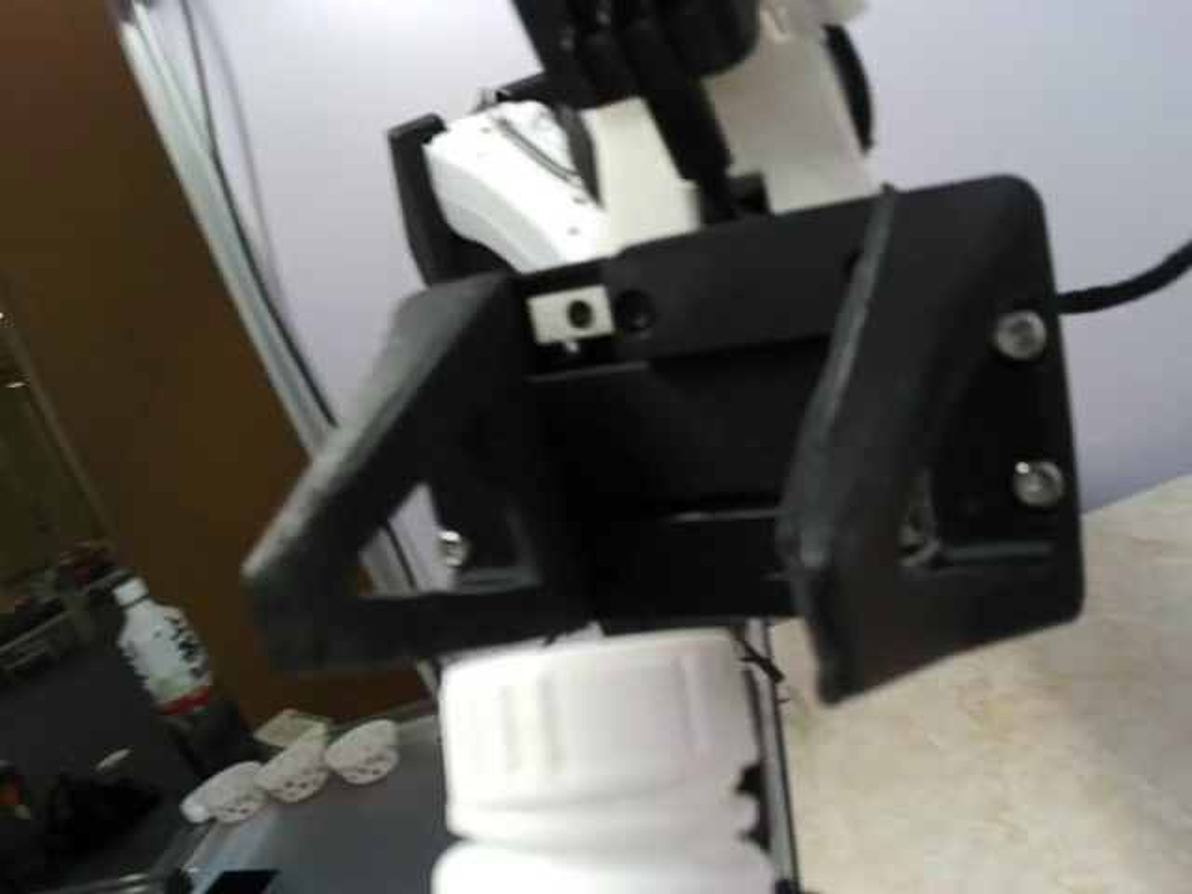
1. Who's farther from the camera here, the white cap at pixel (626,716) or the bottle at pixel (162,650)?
The bottle is further.
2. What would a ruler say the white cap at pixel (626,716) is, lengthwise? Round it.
My estimate is 3 cm.
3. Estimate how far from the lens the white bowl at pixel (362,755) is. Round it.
Maybe 80 cm.
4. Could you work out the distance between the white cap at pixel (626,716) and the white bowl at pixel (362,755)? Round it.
About 79 cm apart.
